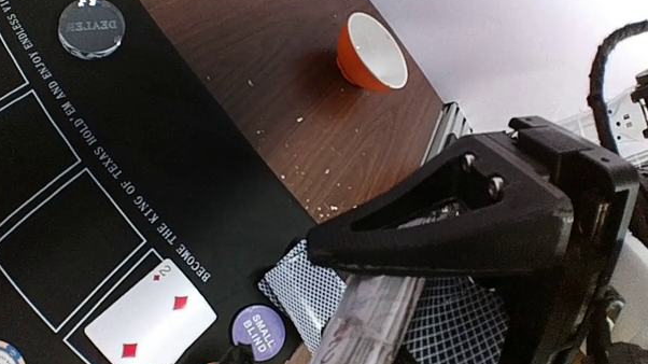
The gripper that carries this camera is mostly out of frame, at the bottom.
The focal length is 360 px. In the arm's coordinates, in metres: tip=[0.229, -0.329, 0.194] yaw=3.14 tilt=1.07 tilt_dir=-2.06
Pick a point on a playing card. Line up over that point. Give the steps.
Playing card: at (149, 326)
Spot straight below the gripper: (152, 337)
Error right in the image ≈ -0.003 m
Error up in the image ≈ 0.007 m
Image right, in the arm's axes = (cos(yaw), sin(yaw)) = (cos(3.14), sin(3.14)) = (-1.000, 0.002)
Image up, in the arm's axes = (-sin(yaw), cos(yaw)) = (-0.002, -1.000)
Move = error right × image right + error up × image up = -0.003 × (-1.000, 0.002) + 0.007 × (-0.002, -1.000) = (0.003, -0.007) m
Target = tip + move = (0.229, -0.329) + (0.003, -0.007) = (0.232, -0.336) m
Length of the move = √(0.003² + (-0.007)²) = 0.008 m
Lined up before moving (within 0.02 m)? 0.008 < 0.02, so yes
